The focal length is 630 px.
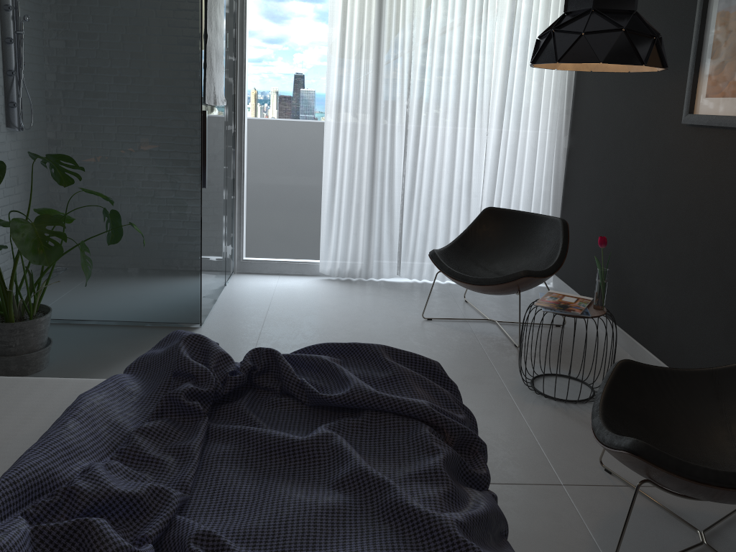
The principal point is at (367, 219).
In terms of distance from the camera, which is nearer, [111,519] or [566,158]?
[111,519]

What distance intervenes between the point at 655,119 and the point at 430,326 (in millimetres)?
1774

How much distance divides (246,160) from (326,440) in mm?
3581

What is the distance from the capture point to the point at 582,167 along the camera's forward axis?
452 cm

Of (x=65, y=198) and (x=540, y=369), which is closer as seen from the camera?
(x=540, y=369)

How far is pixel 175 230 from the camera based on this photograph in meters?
3.66

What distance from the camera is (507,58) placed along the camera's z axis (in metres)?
4.63

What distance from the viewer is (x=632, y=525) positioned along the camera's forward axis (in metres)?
2.15

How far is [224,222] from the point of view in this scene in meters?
4.45

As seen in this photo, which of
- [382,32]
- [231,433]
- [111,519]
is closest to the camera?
[111,519]

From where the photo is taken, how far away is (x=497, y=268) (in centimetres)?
419

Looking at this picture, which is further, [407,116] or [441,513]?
[407,116]

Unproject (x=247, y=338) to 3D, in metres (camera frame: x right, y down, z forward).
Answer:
(-0.69, 0.68, 3.64)

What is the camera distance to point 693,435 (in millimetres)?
2178

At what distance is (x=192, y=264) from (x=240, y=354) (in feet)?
2.12

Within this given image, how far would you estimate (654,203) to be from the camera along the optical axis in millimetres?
3481

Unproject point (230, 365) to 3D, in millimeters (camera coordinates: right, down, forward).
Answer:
(-391, 415, 1803)

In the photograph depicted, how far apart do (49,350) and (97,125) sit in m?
1.24

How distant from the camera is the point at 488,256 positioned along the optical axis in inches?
168

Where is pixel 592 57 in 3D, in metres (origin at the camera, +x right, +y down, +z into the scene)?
(0.93, -0.67, 2.63)

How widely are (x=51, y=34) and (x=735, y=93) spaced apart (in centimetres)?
342

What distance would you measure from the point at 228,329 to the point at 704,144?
2.73 meters

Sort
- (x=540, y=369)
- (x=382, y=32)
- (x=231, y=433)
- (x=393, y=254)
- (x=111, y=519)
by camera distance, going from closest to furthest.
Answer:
(x=111, y=519)
(x=231, y=433)
(x=540, y=369)
(x=382, y=32)
(x=393, y=254)
